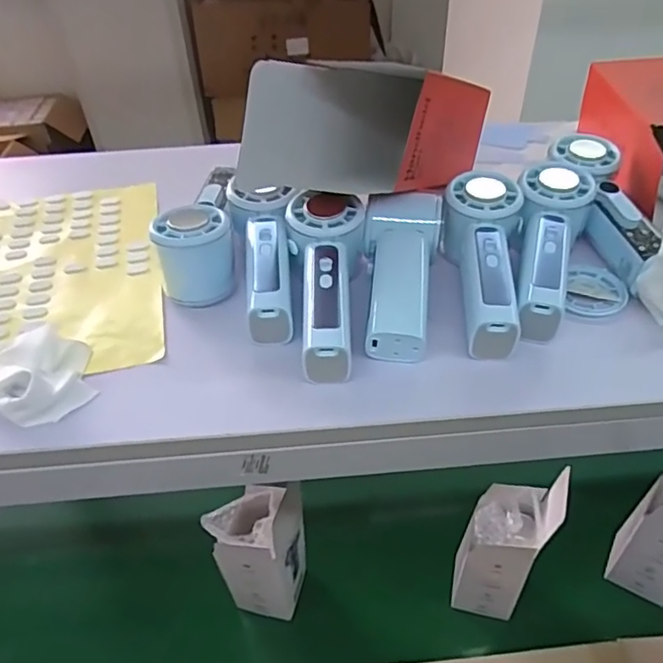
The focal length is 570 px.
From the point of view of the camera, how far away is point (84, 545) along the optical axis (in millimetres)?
835

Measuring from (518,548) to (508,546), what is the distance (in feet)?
0.044

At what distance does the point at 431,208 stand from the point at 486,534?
0.358 meters

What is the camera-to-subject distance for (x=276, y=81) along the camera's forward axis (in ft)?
1.177

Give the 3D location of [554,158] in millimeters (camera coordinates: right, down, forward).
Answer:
(186, -145, 479)

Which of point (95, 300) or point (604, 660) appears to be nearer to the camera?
point (95, 300)

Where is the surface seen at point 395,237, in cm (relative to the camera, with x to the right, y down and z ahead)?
(4.9, -7.1, 43.5)

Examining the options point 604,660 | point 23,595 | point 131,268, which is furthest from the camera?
point 23,595

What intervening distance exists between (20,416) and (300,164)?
0.835ft

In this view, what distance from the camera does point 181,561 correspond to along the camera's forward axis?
0.858 metres

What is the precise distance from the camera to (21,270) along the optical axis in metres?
0.477

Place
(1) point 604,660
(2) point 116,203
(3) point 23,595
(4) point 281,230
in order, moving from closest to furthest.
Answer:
(4) point 281,230 < (2) point 116,203 < (1) point 604,660 < (3) point 23,595

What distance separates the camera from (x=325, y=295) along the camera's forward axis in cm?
38.5

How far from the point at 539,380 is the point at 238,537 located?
37.1cm

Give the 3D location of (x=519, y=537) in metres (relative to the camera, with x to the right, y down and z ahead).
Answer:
(0.198, 0.218, 0.605)

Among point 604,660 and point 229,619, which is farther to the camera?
point 229,619

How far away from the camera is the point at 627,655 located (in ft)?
2.191

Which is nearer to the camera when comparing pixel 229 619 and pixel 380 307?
pixel 380 307

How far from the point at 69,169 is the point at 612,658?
829 mm

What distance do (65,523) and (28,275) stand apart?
505 mm

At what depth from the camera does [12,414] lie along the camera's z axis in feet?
1.166

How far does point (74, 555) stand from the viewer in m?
0.828

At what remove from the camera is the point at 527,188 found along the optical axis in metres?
0.440
